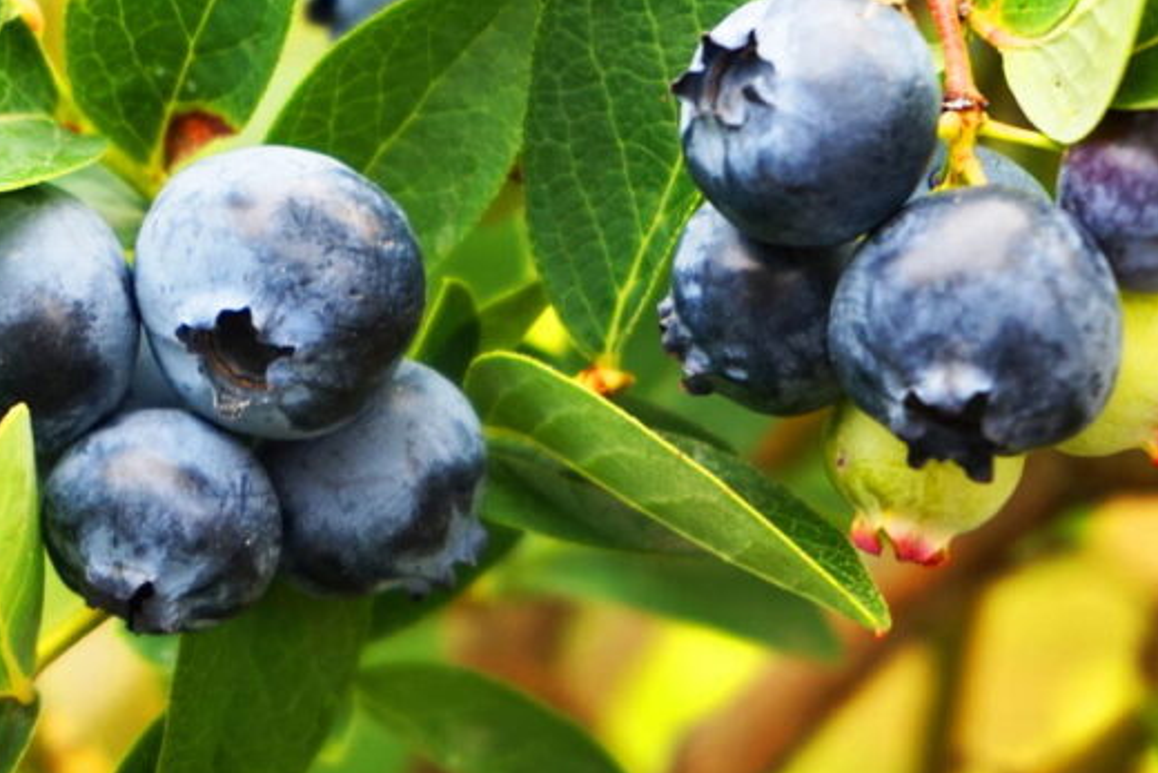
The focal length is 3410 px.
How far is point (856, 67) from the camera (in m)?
0.175
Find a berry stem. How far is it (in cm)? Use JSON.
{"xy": [936, 1], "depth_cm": 18.2}
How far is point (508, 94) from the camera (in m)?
0.206
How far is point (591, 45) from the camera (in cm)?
19.9
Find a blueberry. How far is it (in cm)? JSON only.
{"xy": [976, 328], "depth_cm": 17.2}
